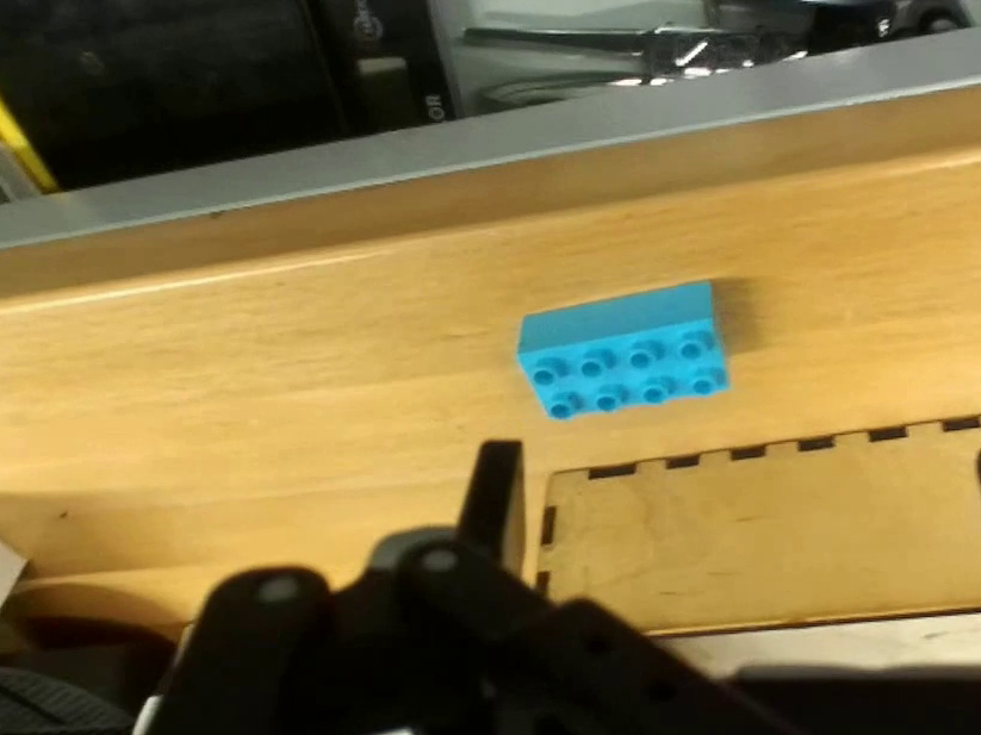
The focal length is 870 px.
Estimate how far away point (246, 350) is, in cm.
32.7
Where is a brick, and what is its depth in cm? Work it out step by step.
Location: (624, 350)
Edge pixels: (523, 372), (720, 336)
Size in pixels = sqrt((720 - 523)**2 + (372 - 336)**2) = 200 px
True size ~ 6.6 cm
Distance = focal length * true size / size in pixels = 870 * 6.6 / 200 = 28.7 cm
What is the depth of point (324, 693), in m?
0.109
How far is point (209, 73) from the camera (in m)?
0.371
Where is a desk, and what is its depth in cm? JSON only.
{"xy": [233, 381], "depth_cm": 33.9}
